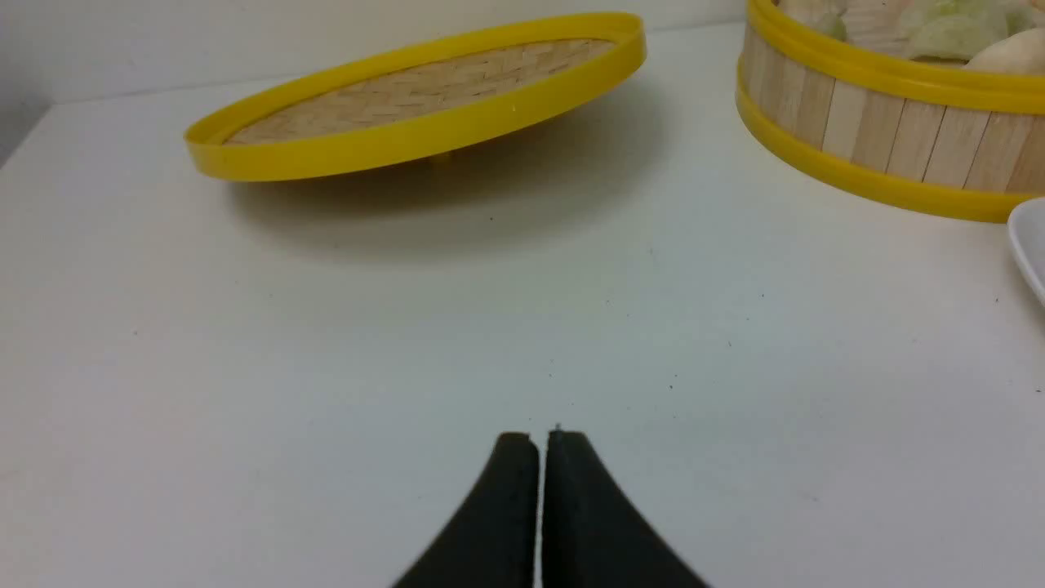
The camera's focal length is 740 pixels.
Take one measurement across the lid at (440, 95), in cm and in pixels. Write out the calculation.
Real size ≈ 22.6 cm
Edge pixels: (191, 155), (644, 48)
Apparent size = √((644 − 191)² + (155 − 48)²) = 465 px
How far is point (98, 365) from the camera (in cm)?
32.9
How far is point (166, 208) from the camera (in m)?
0.423
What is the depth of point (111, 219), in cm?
41.9
